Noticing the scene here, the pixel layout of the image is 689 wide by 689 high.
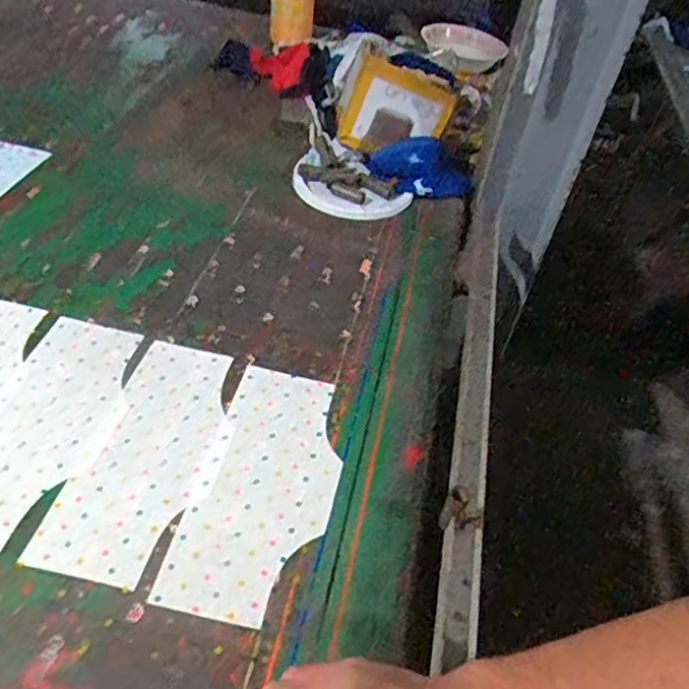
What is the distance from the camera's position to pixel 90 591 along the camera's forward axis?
1.838 ft

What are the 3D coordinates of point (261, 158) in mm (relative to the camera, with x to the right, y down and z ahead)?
(-141, -318, 1069)

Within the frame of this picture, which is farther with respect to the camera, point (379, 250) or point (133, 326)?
point (379, 250)

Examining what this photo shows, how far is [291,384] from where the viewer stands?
74.2cm

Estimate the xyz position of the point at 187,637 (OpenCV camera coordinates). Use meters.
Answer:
(-0.131, 0.245, 0.542)

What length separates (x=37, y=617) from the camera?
1.786ft

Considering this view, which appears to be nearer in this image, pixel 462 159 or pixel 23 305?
pixel 23 305

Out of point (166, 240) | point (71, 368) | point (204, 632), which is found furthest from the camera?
point (166, 240)

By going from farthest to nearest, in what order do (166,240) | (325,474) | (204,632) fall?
1. (166,240)
2. (325,474)
3. (204,632)

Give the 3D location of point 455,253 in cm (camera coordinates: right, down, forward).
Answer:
(17.9, -14.6, 100.4)

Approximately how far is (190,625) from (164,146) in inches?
30.97

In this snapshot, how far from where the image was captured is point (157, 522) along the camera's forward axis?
610 millimetres

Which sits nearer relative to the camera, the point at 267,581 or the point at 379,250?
the point at 267,581

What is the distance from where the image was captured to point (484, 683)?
41.2 centimetres

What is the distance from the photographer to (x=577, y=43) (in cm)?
85.3

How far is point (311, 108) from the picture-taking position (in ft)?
4.153

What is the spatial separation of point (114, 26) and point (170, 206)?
30.28 inches

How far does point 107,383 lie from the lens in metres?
0.722

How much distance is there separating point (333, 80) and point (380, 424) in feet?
2.556

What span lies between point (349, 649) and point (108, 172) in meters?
0.809

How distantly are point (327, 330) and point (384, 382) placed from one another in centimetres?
11.3

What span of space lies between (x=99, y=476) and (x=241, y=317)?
267 mm

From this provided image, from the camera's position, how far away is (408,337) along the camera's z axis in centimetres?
80.7
